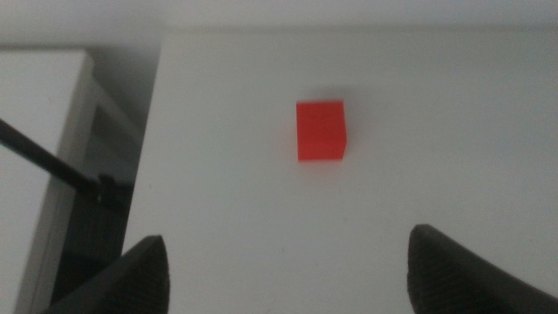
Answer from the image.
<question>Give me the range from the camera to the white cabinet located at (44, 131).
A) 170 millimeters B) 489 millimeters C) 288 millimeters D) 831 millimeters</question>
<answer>B</answer>
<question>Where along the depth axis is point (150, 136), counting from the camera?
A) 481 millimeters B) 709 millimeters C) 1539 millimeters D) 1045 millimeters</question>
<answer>A</answer>
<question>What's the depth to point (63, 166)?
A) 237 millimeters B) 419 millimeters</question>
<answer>B</answer>
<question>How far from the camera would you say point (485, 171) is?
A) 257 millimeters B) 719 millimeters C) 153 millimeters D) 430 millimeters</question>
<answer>D</answer>
